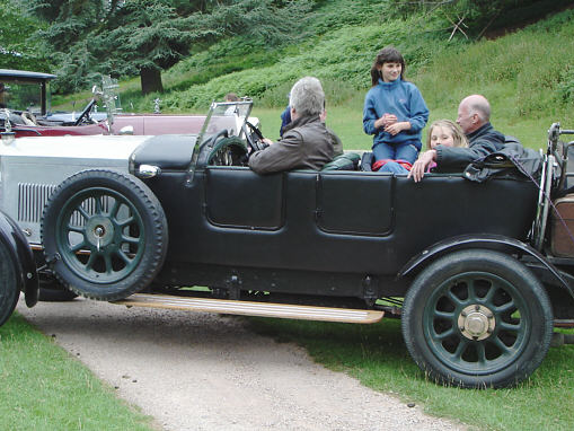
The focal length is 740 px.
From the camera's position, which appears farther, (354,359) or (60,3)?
(60,3)

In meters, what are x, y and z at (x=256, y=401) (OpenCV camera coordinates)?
(-0.17, 1.03, 4.06)

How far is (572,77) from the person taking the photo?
52.6ft

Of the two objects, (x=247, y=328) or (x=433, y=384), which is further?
(x=247, y=328)

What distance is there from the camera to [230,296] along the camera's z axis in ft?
15.5

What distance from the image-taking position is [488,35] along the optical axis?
75.9ft

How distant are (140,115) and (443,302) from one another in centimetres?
661

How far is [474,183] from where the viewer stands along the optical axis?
4.27 m

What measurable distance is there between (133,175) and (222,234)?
2.34ft

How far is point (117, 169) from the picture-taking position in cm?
484

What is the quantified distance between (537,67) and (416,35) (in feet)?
27.6

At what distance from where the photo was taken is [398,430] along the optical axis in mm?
3702

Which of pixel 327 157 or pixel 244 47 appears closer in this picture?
pixel 327 157

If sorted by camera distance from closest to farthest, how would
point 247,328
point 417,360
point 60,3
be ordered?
1. point 417,360
2. point 247,328
3. point 60,3

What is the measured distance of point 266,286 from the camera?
4.70 meters

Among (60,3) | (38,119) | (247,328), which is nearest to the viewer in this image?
(247,328)

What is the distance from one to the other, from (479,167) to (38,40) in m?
29.2

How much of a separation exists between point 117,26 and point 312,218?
27833 mm

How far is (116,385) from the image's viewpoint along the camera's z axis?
4219mm

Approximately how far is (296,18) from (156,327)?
94.8ft

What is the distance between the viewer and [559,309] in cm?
444

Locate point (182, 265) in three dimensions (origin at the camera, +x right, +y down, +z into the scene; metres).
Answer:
(-0.69, 0.33, 4.80)

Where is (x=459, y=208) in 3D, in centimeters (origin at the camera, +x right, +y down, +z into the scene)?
(101, -4, 432)
